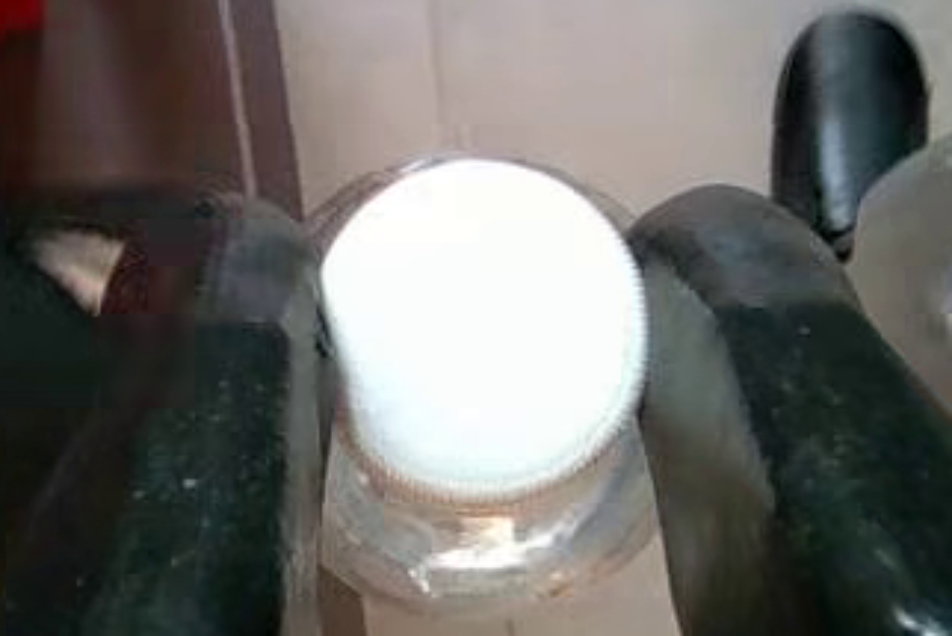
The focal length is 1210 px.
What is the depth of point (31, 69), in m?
0.734
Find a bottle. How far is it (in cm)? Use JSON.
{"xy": [486, 365], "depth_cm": 9.0}
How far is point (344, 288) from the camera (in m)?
0.095
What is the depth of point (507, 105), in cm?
65.5
